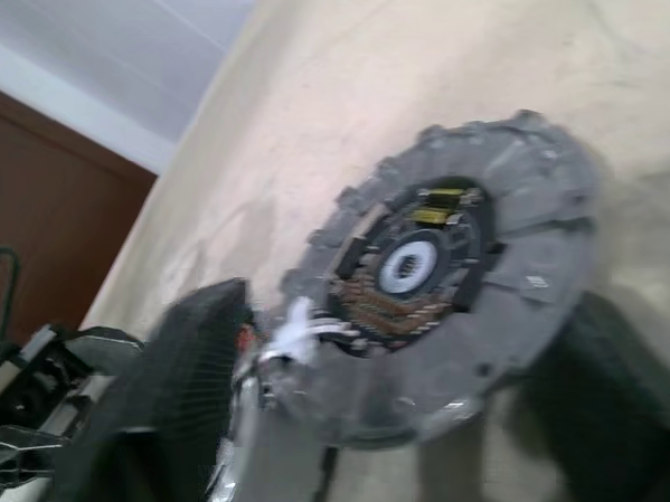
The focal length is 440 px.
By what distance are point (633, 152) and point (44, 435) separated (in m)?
0.227

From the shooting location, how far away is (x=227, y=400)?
0.083 meters

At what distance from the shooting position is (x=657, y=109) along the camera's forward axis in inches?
3.97

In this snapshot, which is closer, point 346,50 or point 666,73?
point 666,73

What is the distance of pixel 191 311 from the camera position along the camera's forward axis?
3.25 inches

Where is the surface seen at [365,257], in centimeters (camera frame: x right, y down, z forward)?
(0.9, 0.2, 13.0)

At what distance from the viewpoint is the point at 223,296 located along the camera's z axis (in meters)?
0.091

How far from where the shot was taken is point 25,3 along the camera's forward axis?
0.914 meters

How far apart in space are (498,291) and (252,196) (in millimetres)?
240

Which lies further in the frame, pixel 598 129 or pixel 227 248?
pixel 227 248

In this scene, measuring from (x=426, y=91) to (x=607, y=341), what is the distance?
0.140m

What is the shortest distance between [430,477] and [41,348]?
0.702 feet

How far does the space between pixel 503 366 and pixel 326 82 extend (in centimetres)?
24.8

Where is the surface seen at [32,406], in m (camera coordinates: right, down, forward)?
(-0.150, 0.077, 0.216)

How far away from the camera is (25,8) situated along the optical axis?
3.014ft

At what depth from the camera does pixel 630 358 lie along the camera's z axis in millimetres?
65

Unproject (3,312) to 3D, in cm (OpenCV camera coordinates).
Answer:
(-19.5, 3.6, 25.7)

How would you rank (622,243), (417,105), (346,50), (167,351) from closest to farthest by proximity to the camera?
(167,351)
(622,243)
(417,105)
(346,50)

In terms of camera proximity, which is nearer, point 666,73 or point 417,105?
point 666,73

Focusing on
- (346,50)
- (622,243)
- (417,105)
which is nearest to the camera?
(622,243)

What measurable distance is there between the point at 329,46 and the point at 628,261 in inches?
10.72

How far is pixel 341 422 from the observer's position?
9.5cm

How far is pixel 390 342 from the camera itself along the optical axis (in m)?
0.100
